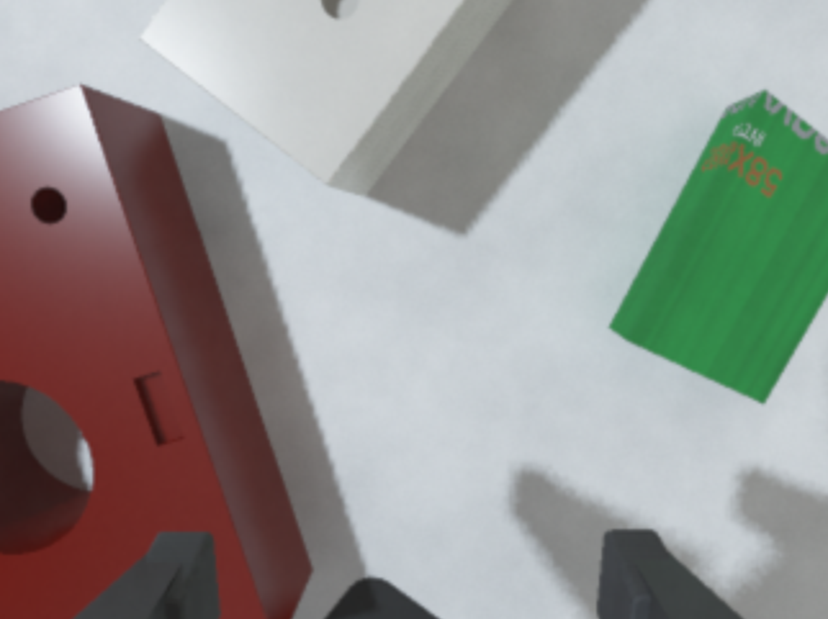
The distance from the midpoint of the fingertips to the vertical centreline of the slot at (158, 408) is 8 cm.
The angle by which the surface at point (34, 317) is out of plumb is 90 degrees.
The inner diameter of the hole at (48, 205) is 1 cm.
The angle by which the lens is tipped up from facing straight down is 8 degrees.
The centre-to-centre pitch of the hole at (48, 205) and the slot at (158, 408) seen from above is 6 cm.
